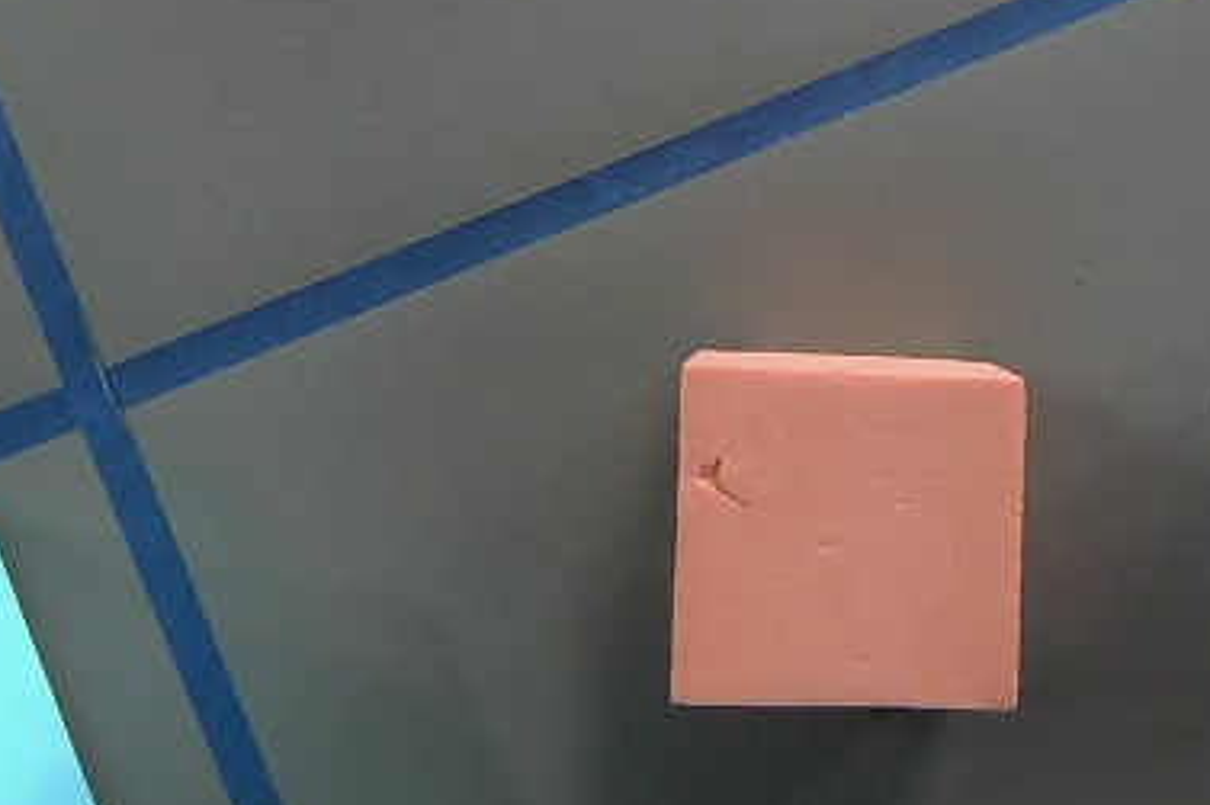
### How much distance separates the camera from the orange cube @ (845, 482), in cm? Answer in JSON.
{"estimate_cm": 27.0}

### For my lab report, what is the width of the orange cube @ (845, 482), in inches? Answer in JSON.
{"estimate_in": 2.4}

